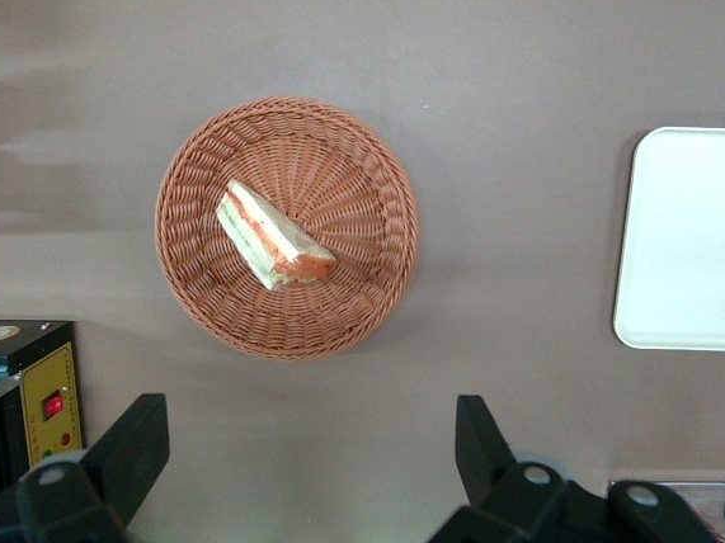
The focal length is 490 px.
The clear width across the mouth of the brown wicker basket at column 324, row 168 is 10.8 inches.
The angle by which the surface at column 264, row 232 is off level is 42 degrees.
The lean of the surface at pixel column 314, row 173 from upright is 86 degrees.
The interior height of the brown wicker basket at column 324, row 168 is 1.6 inches.
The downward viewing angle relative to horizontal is 77 degrees.
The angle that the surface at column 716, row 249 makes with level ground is 1 degree.
